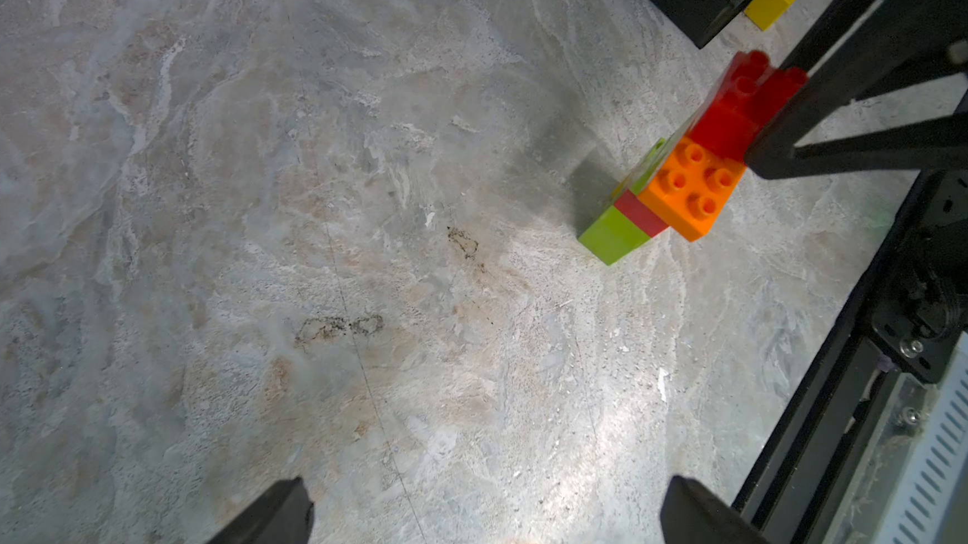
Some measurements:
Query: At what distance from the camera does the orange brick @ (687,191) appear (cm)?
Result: 16.8 cm.
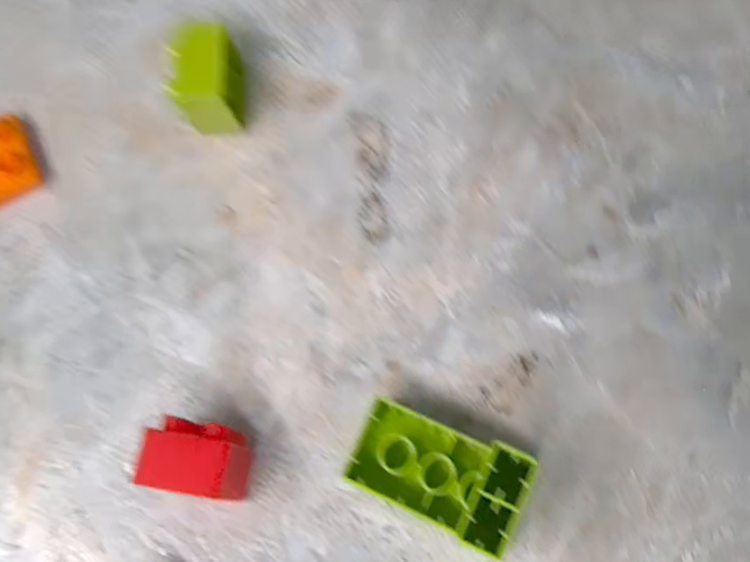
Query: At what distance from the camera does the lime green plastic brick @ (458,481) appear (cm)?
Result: 29.6 cm.
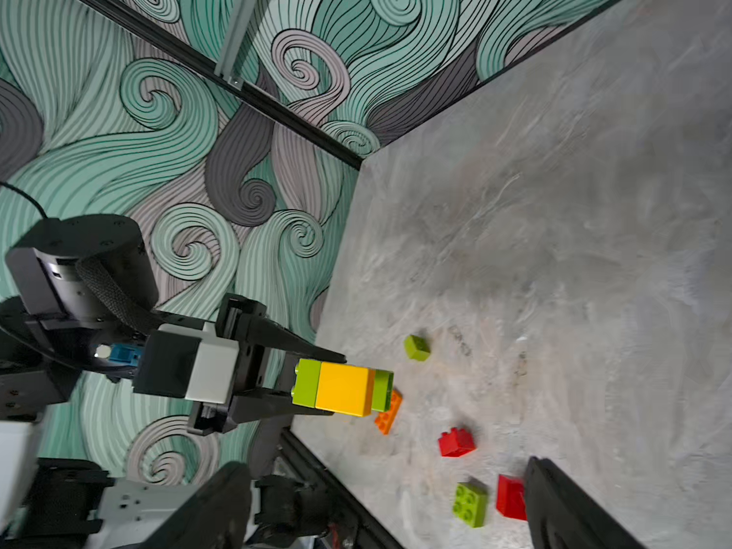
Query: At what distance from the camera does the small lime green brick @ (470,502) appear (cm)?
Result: 37.0 cm.
